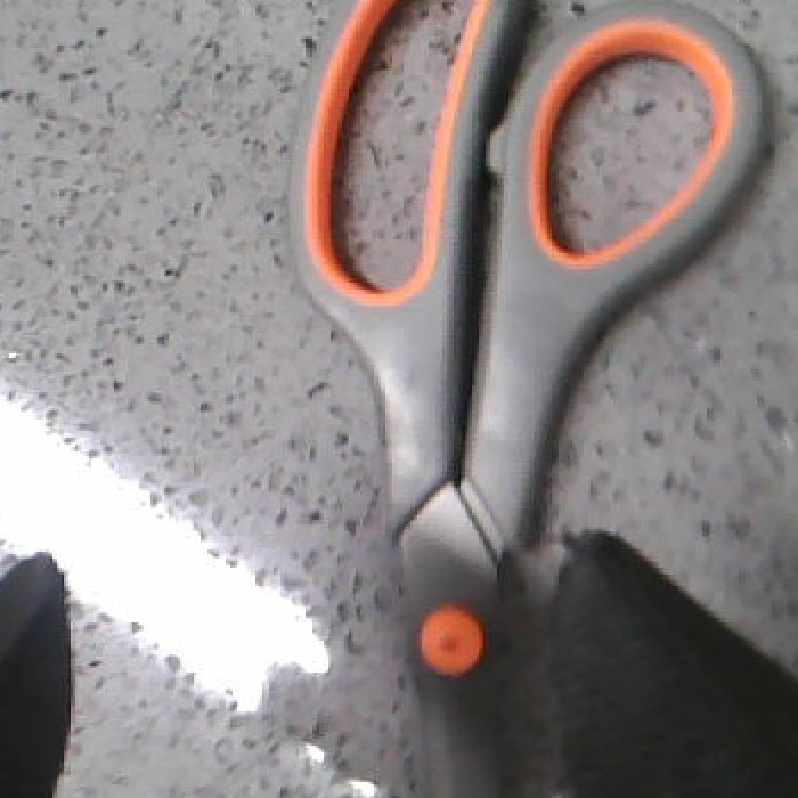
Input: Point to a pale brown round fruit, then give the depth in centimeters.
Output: pale brown round fruit not visible
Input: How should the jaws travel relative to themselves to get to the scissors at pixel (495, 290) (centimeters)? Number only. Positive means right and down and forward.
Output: [+3.0, -1.1, +7.7]
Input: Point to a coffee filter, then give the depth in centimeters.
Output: no coffee filter in view
